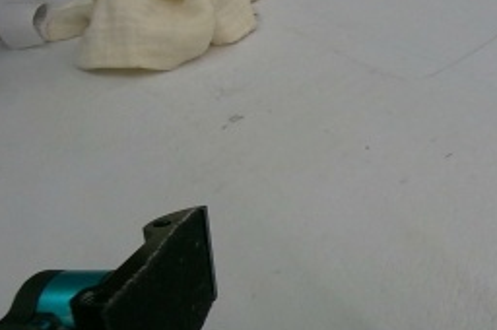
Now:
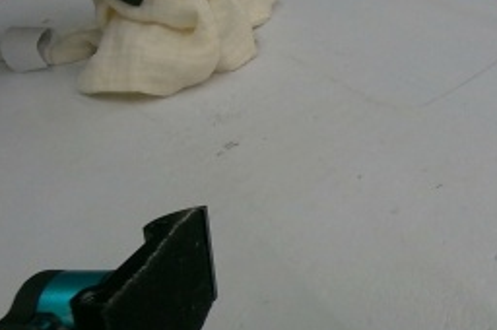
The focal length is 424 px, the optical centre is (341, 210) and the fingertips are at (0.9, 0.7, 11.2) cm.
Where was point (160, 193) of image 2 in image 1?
[165, 167]
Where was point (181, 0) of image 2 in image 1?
out of view
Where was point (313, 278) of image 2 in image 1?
[323, 249]
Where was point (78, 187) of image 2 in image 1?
[82, 163]
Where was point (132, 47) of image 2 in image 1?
[126, 19]
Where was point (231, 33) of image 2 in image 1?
[228, 4]
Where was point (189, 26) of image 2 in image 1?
out of view
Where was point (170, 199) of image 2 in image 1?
[176, 173]
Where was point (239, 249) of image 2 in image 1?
[249, 221]
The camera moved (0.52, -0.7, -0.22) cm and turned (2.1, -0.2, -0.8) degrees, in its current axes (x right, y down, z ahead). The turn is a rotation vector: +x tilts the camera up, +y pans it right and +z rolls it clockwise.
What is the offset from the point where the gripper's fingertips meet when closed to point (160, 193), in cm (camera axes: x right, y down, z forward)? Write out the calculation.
In image 1: (165, 167)
Lens distortion: small
With the camera's turn undone = (165, 167) rotated by (-2.1, 0.2, 0.8) degrees = (168, 180)
Shift in y = 180 - 193 = -13 px
Pixels from centre = 180 - 210 = -30 px
Depth = (focal length * move down - pixels from centre * move ahead) / shift = (424 * (-0.7) - (-30) * (-0.22)) / (-13) = (-296.8 - 6.6) / (-13) = -303.4 / (-13) = 23.3 cm
Right of the camera = (x - centre x) * depth / focal length = (160 - 341) * 23.3 / 424 = -9.9 cm
Down from the camera = (y - centre y) * depth / focal length = (193 - 210) * 23.3 / 424 = -0.9 cm
Offset = (right, down, depth) - fingertips = (-9.9, -0.9, 23.3) - (0.9, 0.7, 11.2) = (-10.8, -1.6, 12.1) cm
Would the fingertips close on that exact spot? no
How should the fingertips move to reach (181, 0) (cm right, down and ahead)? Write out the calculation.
In image 1: out of view, so can't triangulate
Estimated depth ≈ 28.9 cm
Right of the camera ≈ -11.0 cm
Down from the camera ≈ -14.5 cm
Offset = (right, down, depth) - fingertips = (-11.0, -14.5, 28.9) - (0.9, 0.7, 11.2) = (-11.9, -15.2, 17.7) cm
Would the fingertips close on that exact spot? no
